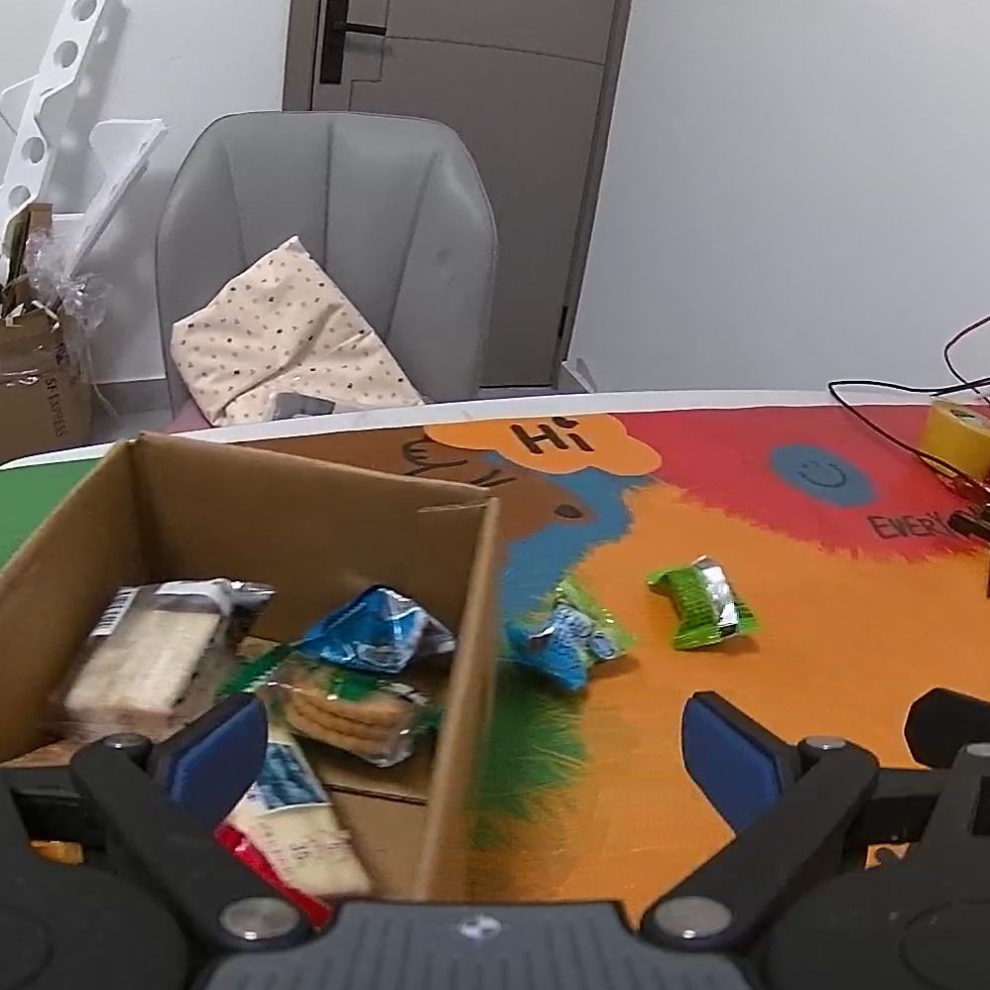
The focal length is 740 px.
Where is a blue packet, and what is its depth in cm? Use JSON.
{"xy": [376, 633], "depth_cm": 27.8}
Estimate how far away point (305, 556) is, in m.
0.30
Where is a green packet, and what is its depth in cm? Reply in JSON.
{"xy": [703, 603], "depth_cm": 36.3}
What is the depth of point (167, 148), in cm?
152.0
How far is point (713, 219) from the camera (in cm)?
148.6
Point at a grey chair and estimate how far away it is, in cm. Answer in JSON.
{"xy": [326, 261], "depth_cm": 100.9}
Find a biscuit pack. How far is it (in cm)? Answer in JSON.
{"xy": [351, 717], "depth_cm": 25.4}
